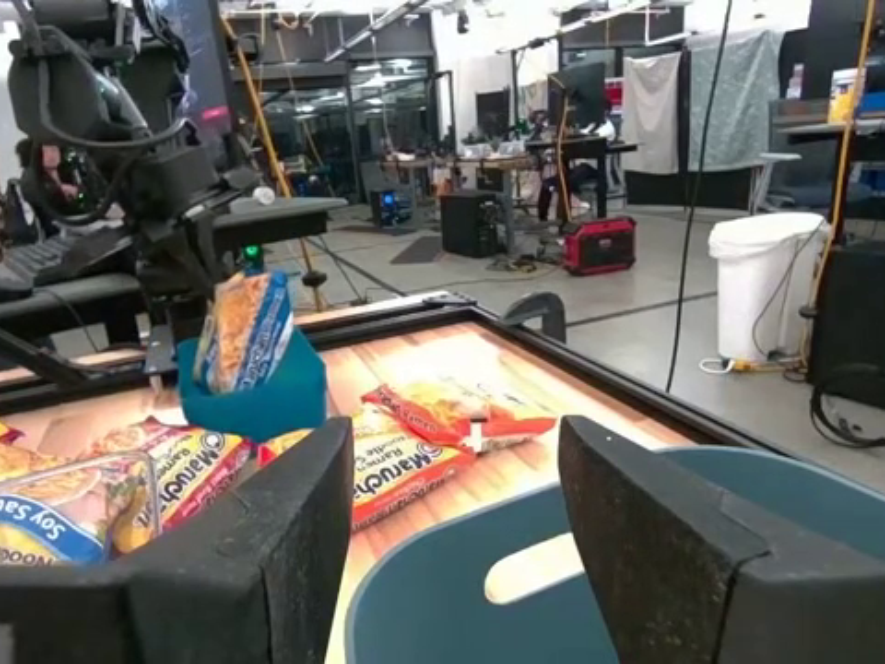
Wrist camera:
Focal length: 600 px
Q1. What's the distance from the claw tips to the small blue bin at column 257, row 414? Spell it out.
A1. Forty-two centimetres.

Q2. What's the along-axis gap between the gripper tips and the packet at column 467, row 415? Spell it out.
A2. Thirty-three centimetres.

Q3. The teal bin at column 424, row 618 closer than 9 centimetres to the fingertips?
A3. No.

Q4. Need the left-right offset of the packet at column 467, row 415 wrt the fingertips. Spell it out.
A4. Four centimetres to the right.

